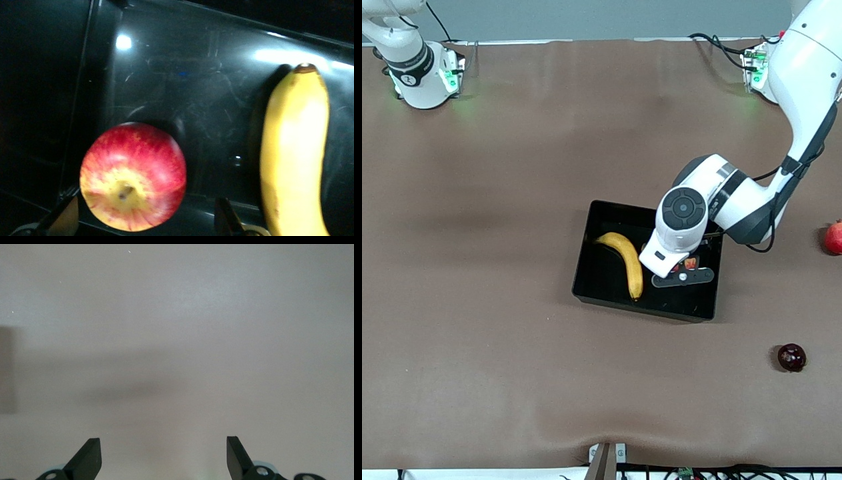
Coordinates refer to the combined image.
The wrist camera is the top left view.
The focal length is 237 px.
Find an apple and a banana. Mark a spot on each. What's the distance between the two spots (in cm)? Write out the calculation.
Apple: pixel (132, 176), depth: about 14.4 cm
Banana: pixel (292, 167), depth: about 15.8 cm
Offset across the image: about 10.6 cm
Depth offset = 15.8 - 14.4 = 1.4 cm
Straight-line distance = sqrt(offset across the image^2 + depth offset^2) = sqrt(10.6^2 + 1.4^2) = 10.7 cm
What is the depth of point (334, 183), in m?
0.197
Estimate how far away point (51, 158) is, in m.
0.200
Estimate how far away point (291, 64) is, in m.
0.180
